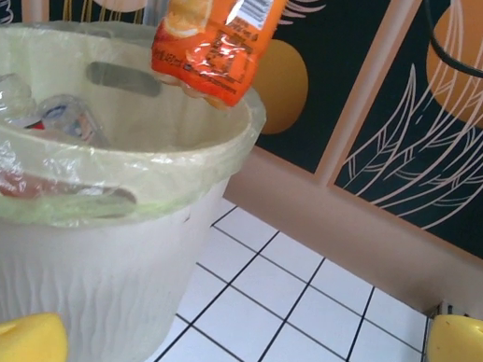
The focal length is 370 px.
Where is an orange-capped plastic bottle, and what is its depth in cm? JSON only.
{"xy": [218, 27], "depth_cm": 20.1}
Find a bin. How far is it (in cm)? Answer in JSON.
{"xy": [111, 270], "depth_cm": 28.3}
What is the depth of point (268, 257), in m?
0.648
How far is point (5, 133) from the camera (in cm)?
20.2
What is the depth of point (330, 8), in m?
0.606
